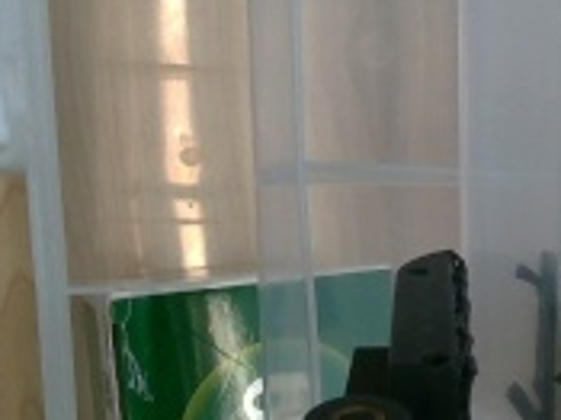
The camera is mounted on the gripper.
**Question:** Estimate, in the real 3D scene, the distance from the surface at x=517, y=376 to the surface at x=254, y=133.
[A] 13.6 inches
[B] 4.2 inches
[C] 2.4 inches
[D] 7.6 inches
**Answer:** D

**Question:** Estimate, in the real 3D scene, the distance from the surface at x=161, y=280 to the surface at x=443, y=344.
[A] 7.5 inches
[B] 1.9 inches
[C] 3.8 inches
[D] 1.0 inches
**Answer:** A

**Question:** Estimate, in the real 3D scene, the distance from the surface at x=427, y=389 to the surface at x=117, y=14.
[A] 5.6 inches
[B] 8.5 inches
[C] 12.9 inches
**Answer:** B

